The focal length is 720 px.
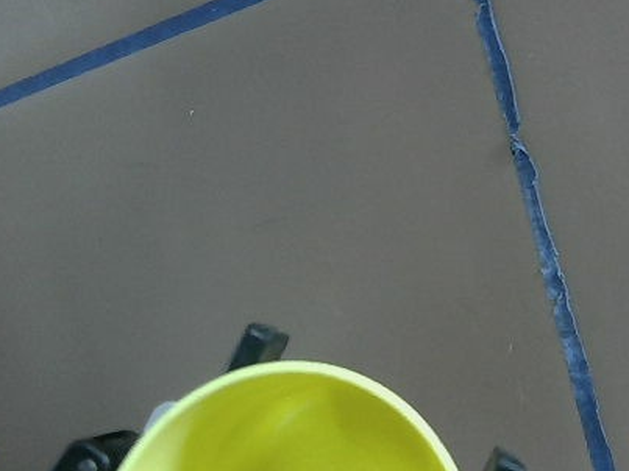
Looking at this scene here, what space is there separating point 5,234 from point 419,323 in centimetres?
26.9

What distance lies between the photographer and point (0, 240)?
1.542ft

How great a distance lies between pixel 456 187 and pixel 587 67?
0.081 m

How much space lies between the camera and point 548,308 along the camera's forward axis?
33.5cm

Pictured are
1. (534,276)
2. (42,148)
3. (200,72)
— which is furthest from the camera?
(42,148)

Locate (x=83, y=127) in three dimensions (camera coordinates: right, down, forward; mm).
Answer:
(-132, -63, 429)

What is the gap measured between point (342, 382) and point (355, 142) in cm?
21.4

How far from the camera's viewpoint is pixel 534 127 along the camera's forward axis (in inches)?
12.74

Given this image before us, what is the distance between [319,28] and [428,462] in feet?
0.814

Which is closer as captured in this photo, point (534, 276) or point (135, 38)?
point (534, 276)

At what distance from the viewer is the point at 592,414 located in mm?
335

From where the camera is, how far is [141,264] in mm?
428

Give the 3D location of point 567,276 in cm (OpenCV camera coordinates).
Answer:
(11.8, 1.9, 32.9)

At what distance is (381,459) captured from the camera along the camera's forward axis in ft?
0.629

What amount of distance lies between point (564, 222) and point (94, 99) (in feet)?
0.881

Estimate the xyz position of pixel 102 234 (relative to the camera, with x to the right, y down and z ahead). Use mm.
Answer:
(-123, -1, 436)

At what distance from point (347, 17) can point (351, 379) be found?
0.777ft

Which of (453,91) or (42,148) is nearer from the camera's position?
(453,91)

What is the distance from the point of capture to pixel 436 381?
1.196 feet

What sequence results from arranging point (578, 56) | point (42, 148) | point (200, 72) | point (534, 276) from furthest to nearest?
1. point (42, 148)
2. point (200, 72)
3. point (534, 276)
4. point (578, 56)

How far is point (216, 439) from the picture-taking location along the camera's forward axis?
17.9 cm

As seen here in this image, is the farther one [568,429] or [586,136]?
[568,429]

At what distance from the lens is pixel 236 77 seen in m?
0.383
